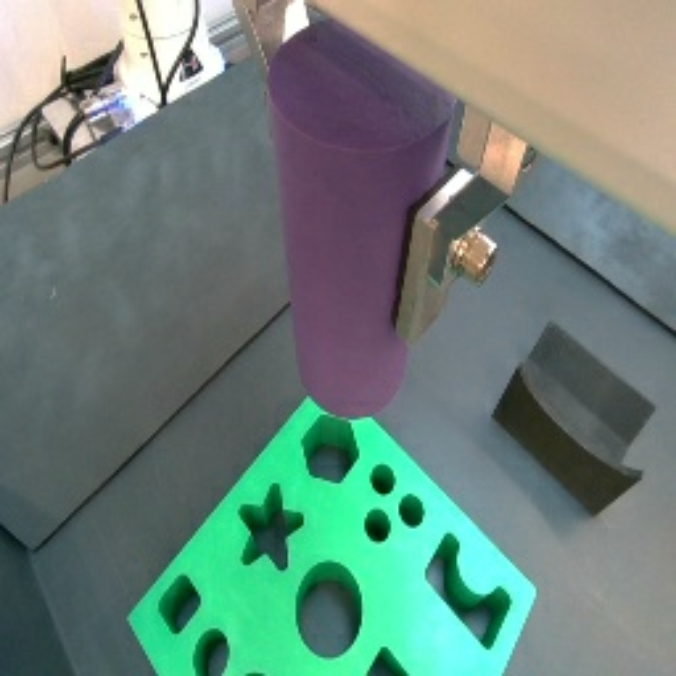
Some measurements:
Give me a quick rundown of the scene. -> The gripper is holding a purple cylinder above a green board with cutouts of various shapes. A dark block with a curved scoop sits to the right on a grey surface. Some white equipment and black cables are visible in the background at top left.
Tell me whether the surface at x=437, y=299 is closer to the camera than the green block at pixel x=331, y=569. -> yes
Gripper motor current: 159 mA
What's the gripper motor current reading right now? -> The gripper motor current reads 159 mA.
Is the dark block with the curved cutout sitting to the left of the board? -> No, that dark block is to the right of the board.
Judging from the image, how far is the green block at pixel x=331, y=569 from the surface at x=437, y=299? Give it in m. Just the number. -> 0.265
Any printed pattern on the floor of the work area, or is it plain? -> It's plain grey with no printed pattern.
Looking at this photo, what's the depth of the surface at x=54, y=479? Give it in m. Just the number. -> 0.381
